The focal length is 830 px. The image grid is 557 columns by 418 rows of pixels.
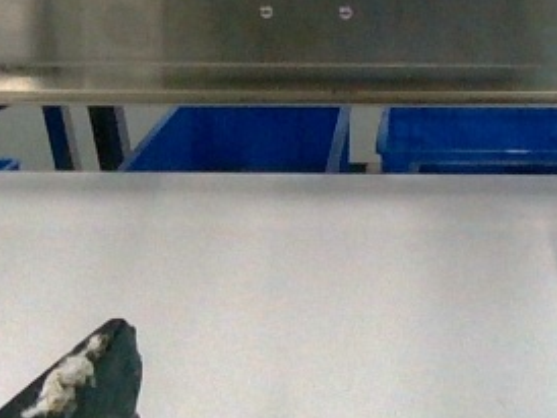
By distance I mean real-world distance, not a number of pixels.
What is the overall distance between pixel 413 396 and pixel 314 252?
0.161 meters

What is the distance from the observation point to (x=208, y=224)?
65.2 cm

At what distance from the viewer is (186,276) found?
23.48 inches

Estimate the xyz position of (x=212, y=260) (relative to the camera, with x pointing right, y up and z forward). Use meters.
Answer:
(-0.045, -0.037, 0.610)

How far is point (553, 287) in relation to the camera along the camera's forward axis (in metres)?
0.536

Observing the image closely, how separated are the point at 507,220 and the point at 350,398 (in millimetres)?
215

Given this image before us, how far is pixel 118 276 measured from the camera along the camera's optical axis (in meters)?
0.607

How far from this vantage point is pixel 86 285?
0.602 m

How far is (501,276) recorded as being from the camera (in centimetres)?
55.2

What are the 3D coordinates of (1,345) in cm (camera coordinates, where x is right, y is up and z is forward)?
(-17.0, -8.5, 55.3)

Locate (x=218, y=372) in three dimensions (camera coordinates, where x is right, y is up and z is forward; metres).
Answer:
(-0.034, -0.097, 0.508)

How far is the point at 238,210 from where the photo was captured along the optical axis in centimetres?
66.6

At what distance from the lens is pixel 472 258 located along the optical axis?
1.877 feet

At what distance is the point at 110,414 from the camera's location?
95 millimetres
